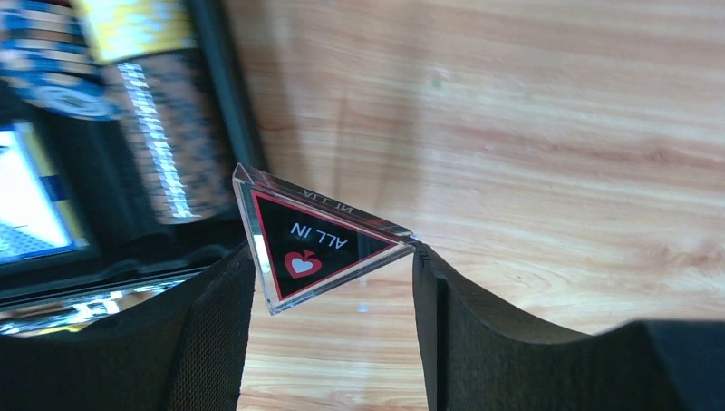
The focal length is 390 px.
- Estimate how far from the lens the surface at (521, 104) is.
- 19.7 centimeters.
- What is the true 3D distance from the surface at (610, 82) to the surface at (207, 390)?
- 21.6 centimeters.
- How far away does the surface at (4, 298) sit from the point where this was shot?
- 18.6 centimeters.
- What distance separates the surface at (213, 252) from the camera?
- 18.3 centimeters.
- Along the viewing direction, how far away is the surface at (352, 18)?
- 18.3 centimeters.
- What's the camera depth reading for the surface at (610, 82)?
- 19.3 centimeters.
- Can you see whether the surface at (192, 112) or the surface at (207, 390) is farther from the camera?
- The surface at (192, 112).
- Straight-line distance, the surface at (192, 112) to the surface at (521, 104)?
- 15.5 centimeters.
